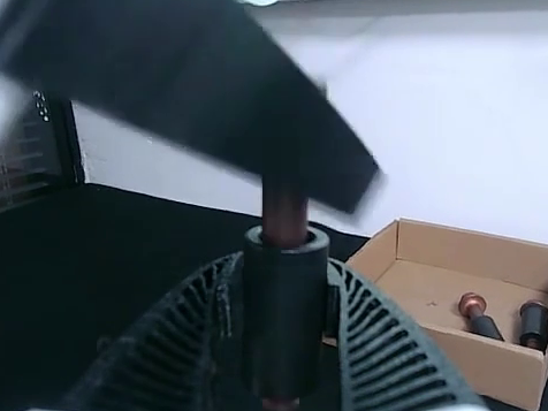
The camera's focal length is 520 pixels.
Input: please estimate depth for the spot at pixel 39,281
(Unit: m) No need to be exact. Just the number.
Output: 0.51
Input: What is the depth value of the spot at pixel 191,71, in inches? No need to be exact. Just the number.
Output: 3
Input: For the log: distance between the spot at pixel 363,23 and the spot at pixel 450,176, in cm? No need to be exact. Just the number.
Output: 16
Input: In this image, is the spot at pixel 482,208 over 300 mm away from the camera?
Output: yes
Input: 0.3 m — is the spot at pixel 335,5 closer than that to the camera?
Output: no
